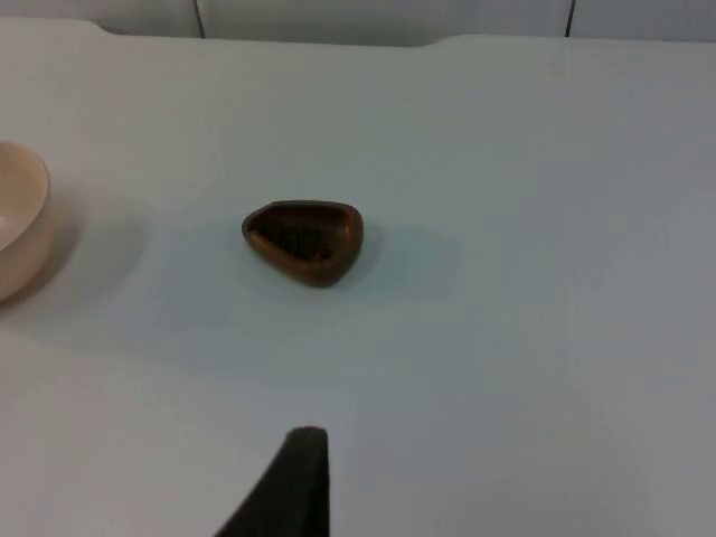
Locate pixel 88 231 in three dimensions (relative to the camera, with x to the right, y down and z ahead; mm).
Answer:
(-219, -47, 561)

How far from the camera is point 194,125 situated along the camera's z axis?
2.129 ft

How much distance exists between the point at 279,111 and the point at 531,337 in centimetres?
33.9

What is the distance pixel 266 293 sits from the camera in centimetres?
50.9

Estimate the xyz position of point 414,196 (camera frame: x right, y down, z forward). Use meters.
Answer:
(0.048, -0.077, 0.571)

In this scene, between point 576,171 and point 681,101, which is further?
point 681,101

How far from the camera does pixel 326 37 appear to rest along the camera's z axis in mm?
760

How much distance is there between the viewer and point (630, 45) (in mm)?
701

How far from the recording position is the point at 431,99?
659 millimetres

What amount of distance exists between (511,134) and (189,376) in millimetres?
356

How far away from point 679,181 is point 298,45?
0.407 m

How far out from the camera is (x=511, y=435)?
42.4 centimetres

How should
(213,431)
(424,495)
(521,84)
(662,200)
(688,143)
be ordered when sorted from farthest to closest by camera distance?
(521,84)
(688,143)
(662,200)
(213,431)
(424,495)

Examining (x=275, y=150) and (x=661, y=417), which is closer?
(x=661, y=417)

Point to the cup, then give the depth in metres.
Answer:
[304,237], 0.527 metres

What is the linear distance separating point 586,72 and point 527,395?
0.384 metres

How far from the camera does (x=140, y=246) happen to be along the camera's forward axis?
1.794ft

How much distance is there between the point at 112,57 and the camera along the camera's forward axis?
73.4 cm
